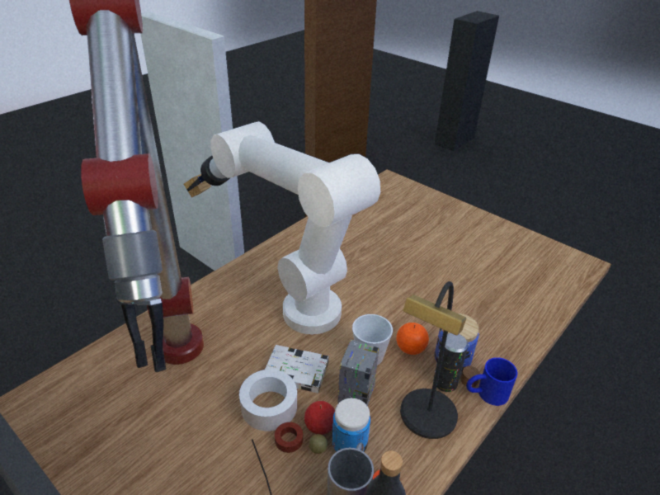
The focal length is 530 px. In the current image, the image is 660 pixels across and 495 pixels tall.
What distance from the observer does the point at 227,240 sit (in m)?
2.63

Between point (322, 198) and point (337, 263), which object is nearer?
point (322, 198)

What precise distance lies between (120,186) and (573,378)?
223.9 centimetres

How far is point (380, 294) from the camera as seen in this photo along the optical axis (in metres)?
1.38

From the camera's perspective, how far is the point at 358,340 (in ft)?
3.73

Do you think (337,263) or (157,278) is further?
(337,263)

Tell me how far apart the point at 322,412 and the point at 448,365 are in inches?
10.79

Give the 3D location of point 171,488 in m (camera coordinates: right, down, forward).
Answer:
(-0.285, 0.434, 0.953)

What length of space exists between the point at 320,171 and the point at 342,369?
1.266ft

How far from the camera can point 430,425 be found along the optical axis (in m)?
1.05

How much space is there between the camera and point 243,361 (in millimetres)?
1190

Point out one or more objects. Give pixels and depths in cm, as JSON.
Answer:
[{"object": "cube", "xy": [198, 187], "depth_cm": 152.7}, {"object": "cup", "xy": [373, 332], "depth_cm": 121.3}, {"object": "can", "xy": [452, 362], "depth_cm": 107.4}]

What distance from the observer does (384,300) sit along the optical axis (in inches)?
53.56

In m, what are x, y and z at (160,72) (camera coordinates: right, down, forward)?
(-0.755, -0.780, 2.360)

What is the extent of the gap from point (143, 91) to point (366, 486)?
727 mm

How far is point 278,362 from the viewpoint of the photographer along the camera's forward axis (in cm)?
116.2

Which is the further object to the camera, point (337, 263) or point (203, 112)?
point (203, 112)

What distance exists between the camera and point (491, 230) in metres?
1.62
